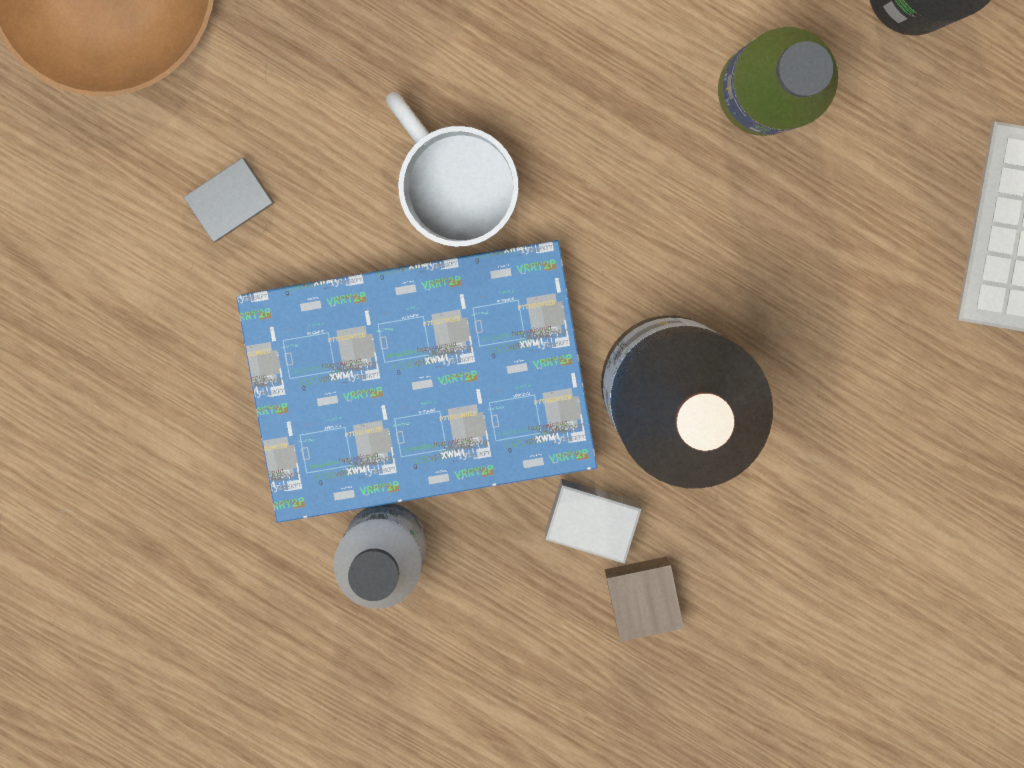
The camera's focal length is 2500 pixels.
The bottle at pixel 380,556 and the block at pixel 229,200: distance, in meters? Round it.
About 0.3 m

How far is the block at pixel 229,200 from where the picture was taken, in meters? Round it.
About 1.6 m

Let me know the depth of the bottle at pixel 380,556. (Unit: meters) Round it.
About 1.5 m

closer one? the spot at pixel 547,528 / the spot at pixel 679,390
The spot at pixel 679,390

